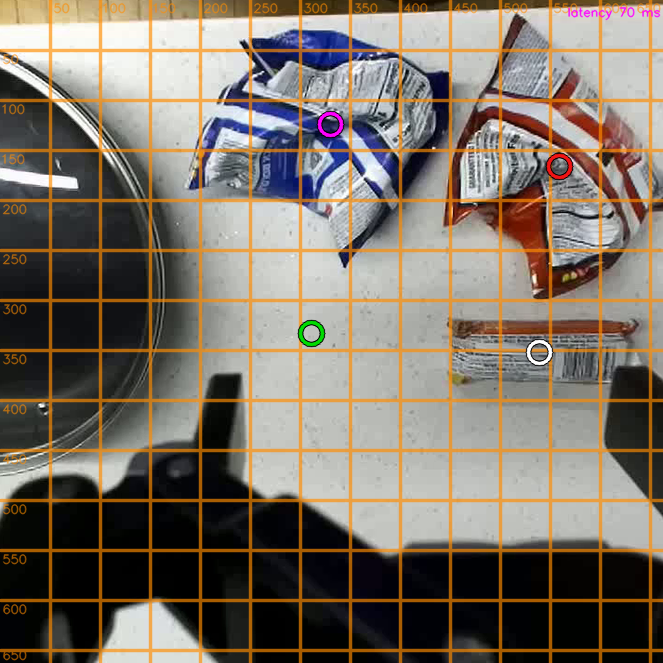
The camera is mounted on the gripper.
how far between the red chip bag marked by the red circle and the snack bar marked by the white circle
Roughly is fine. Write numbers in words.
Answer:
Five inches
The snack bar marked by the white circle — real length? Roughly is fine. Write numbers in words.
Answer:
Five inches
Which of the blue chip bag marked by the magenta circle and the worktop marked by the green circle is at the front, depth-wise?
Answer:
The blue chip bag
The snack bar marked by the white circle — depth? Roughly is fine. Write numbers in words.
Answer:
Seventeen inches
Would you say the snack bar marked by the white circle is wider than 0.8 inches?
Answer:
Yes
